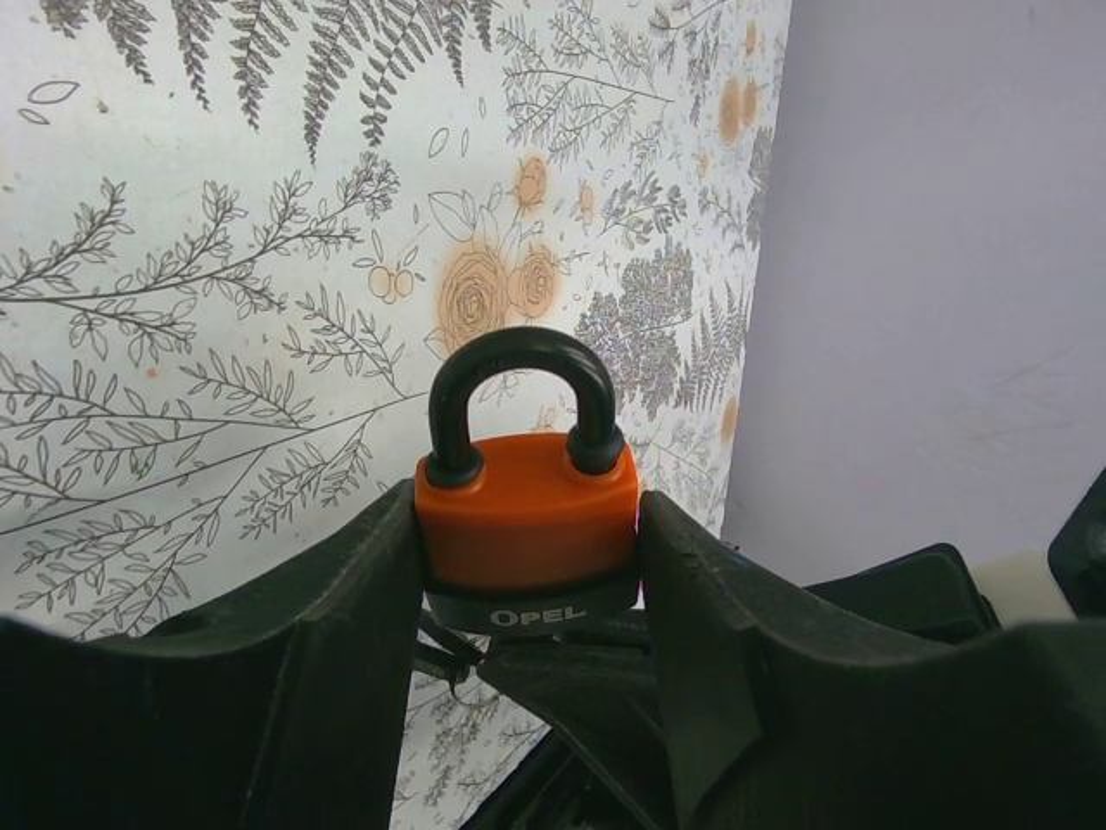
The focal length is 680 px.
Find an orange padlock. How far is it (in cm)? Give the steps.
Position in the image: (527, 517)
Endpoints: (415, 481), (636, 481)
Size in pixels = 636 − 415 = 221 px
Actual size ≈ 4.1 cm
Distance from the camera = focal length × actual size ÷ size in pixels = 680 × 4.1 ÷ 221 = 12.6 cm
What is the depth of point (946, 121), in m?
0.49
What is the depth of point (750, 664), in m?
0.07
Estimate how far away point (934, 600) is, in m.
0.17
